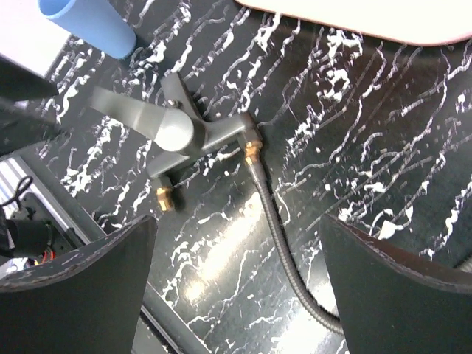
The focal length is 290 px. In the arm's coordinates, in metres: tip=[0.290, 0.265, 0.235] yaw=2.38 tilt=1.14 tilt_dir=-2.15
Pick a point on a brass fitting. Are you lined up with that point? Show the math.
Brass fitting: pixel (163, 192)
Where the gripper would land if it went straight down: (305, 235)
Gap right in the image ≈ -0.187 m
Gap up in the image ≈ 0.062 m
Image right, in the arm's axes = (cos(yaw), sin(yaw)) = (cos(2.38), sin(2.38)) = (-0.724, 0.690)
Image up, in the arm's axes = (-sin(yaw), cos(yaw)) = (-0.690, -0.724)
Move = gap right × image right + gap up × image up = -0.187 × (-0.724, 0.690) + 0.062 × (-0.690, -0.724) = (0.093, -0.174) m
Goal = tip + move = (0.290, 0.265) + (0.093, -0.174) = (0.383, 0.091) m
Length of the move = √(0.093² + (-0.174)²) = 0.197 m
Lined up (within 0.02 m)? 0.197 ≥ 0.02, so no
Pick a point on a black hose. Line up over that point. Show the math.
Black hose: pixel (323, 316)
Where the gripper would land if it went straight down: (305, 235)
Gap right in the image ≈ 0.014 m
Gap up in the image ≈ -0.092 m
Image right, in the arm's axes = (cos(yaw), sin(yaw)) = (cos(2.38), sin(2.38)) = (-0.724, 0.690)
Image up, in the arm's axes = (-sin(yaw), cos(yaw)) = (-0.690, -0.724)
Move = gap right × image right + gap up × image up = 0.014 × (-0.724, 0.690) + (-0.092) × (-0.690, -0.724) = (0.053, 0.076) m
Goal = tip + move = (0.290, 0.265) + (0.053, 0.076) = (0.343, 0.341) m
Length of the move = √(0.053² + 0.076²) = 0.093 m
Lined up before moving (within 0.02 m)? 0.093 ≥ 0.02, so no
